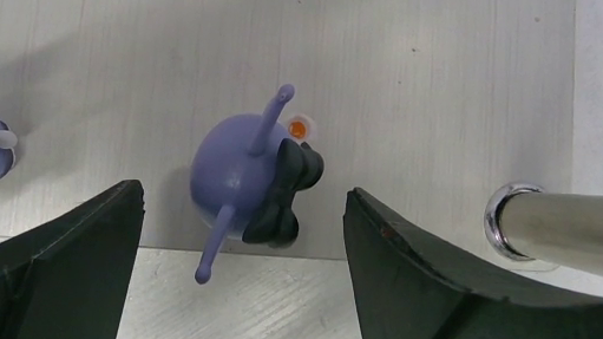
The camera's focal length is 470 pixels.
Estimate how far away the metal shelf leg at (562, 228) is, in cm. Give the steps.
Actual size ~ 2.4 cm
Edge pixels: (558, 264), (567, 194)
Size in pixels = sqrt((567 - 558)**2 + (264 - 194)**2) = 71 px
Depth = focal length * actual size / size in pixels = 470 * 2.4 / 71 = 15.9 cm
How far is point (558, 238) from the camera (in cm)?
14.8
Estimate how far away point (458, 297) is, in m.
0.065
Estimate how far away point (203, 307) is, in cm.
23.5
